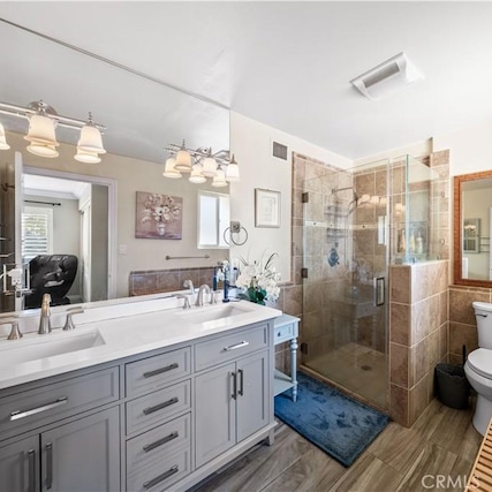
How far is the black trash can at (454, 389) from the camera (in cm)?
218.2
